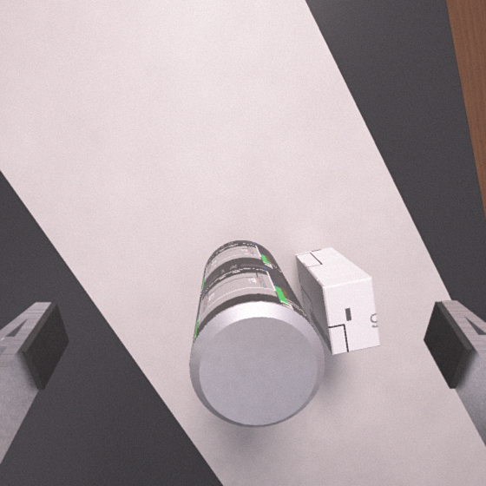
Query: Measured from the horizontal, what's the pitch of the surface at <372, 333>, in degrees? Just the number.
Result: 1
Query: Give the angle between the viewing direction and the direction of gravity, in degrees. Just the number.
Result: 12
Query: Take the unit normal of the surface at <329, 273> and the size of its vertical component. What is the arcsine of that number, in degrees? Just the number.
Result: 0
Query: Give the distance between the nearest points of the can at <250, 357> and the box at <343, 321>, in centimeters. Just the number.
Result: 1.4
